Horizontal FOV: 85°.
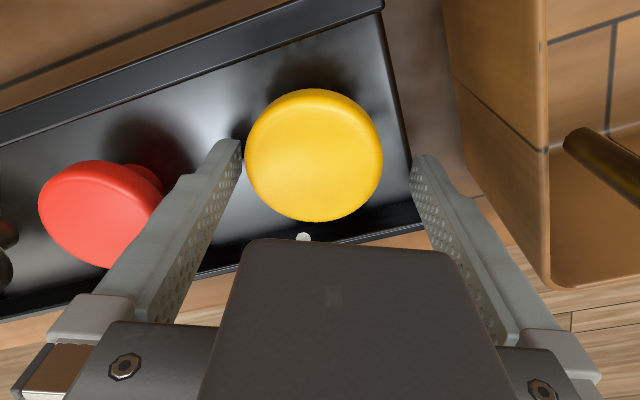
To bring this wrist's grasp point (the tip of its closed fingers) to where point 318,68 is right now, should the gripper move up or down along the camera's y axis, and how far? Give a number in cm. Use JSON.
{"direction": "up", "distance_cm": 3.8}

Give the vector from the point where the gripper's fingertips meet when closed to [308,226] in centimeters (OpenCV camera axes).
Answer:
(-1.0, 3.2, 2.4)

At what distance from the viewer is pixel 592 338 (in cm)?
145.2

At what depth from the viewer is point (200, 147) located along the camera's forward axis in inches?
6.70

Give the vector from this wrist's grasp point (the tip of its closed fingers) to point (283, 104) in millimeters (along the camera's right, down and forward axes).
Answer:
(-16, -16, -46)

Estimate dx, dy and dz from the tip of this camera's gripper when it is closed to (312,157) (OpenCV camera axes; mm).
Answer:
(-6, 2, -37)

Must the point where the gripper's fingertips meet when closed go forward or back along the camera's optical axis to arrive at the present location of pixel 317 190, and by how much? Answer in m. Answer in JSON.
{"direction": "back", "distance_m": 0.029}

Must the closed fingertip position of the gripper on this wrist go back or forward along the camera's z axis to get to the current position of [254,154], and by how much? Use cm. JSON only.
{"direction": "back", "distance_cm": 3.7}

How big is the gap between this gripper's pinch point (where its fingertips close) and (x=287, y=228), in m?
0.05

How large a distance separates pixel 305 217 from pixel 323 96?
0.164 ft

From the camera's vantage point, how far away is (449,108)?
0.18 meters

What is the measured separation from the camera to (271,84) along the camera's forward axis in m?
0.15

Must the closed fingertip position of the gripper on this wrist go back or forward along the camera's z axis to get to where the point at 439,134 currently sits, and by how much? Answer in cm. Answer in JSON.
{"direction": "forward", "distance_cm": 2.0}

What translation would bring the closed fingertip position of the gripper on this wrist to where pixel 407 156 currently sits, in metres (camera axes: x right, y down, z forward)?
(0.039, -0.003, 0.001)

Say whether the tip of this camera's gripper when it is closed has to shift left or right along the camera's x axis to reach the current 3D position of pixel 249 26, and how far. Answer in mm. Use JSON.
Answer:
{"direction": "left", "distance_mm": 28}

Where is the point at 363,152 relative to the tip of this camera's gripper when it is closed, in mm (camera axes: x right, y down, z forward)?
(13, 0, -39)

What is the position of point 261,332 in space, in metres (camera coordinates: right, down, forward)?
(-0.006, 0.014, 0.037)

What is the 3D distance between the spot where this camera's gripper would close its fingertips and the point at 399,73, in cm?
5.7

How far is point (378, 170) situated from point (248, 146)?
0.163 feet

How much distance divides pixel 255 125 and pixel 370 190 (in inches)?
1.98
